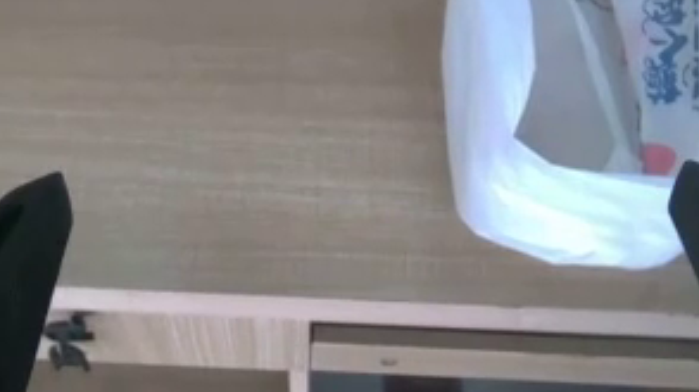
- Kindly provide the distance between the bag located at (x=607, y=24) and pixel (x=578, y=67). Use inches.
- 1.7 inches
